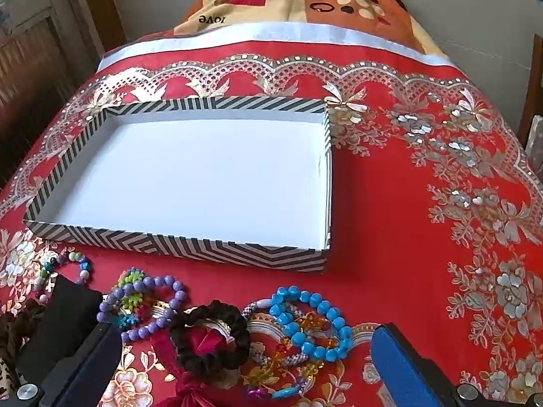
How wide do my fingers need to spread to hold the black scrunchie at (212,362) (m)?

~0.054 m

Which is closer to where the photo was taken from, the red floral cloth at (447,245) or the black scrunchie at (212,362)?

the black scrunchie

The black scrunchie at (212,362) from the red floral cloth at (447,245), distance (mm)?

~243 mm

